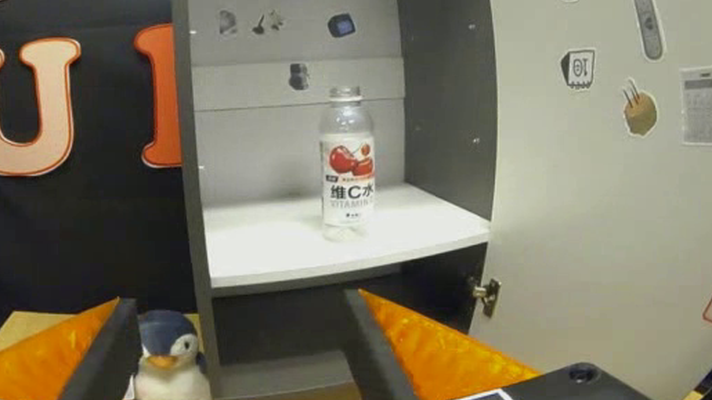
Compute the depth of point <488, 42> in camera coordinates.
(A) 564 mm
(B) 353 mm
A
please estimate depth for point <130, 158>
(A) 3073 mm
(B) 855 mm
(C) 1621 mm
B
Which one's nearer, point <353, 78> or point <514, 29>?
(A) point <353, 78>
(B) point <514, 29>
B
